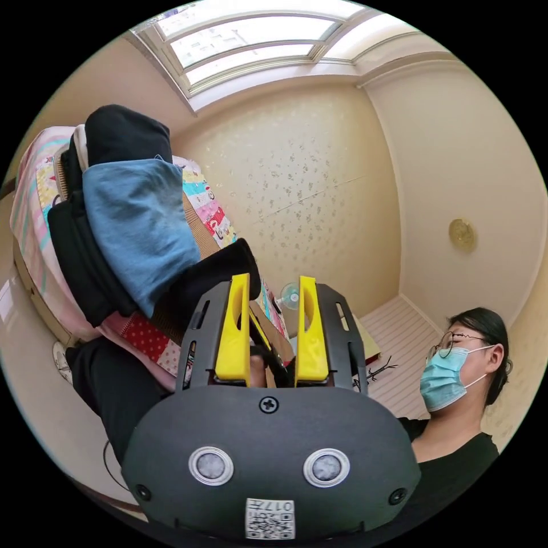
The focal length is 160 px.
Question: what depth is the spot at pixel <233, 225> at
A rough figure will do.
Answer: Approx. 2.2 m

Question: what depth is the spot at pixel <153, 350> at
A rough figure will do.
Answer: Approx. 0.4 m

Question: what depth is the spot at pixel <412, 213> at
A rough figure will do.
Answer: Approx. 2.1 m

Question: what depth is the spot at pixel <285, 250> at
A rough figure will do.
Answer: Approx. 2.5 m

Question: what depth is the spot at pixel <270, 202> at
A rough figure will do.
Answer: Approx. 2.1 m

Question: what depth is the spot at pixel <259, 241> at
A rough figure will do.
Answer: Approx. 2.3 m

